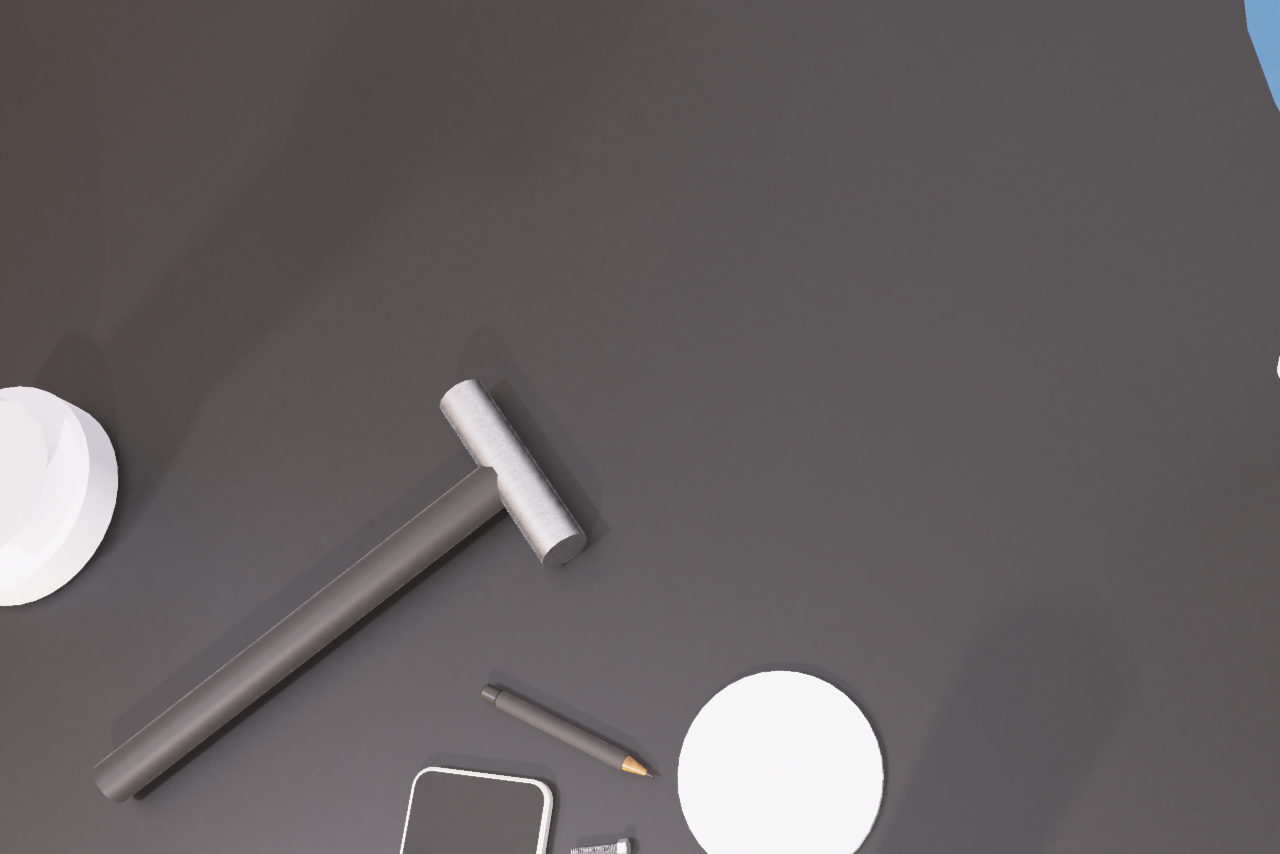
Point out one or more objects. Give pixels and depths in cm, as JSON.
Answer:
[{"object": "hammer", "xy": [364, 587], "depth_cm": 81.3}, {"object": "pen", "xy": [562, 730], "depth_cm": 77.0}]

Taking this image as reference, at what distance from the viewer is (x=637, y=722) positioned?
76.8 cm

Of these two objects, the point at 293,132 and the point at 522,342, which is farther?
the point at 293,132

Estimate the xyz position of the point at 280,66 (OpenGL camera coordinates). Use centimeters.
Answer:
(-22.6, 22.6, -97.6)

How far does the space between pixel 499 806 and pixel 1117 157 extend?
449 millimetres

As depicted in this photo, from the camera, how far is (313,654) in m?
0.83

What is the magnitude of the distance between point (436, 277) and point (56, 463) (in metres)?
0.24

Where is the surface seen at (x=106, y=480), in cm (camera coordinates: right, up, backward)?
(-30.8, -3.1, -89.8)

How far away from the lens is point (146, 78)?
1.01m

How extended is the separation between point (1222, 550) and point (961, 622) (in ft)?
0.40

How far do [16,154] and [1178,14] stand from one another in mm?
724

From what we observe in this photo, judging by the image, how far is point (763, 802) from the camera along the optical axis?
0.73 metres

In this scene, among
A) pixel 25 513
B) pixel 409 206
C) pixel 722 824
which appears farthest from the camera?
pixel 409 206

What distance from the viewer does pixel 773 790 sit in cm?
73.3

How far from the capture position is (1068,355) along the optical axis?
2.492 ft

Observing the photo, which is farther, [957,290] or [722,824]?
[957,290]

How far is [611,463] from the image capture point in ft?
2.68

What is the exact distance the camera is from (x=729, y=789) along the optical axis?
74.0cm
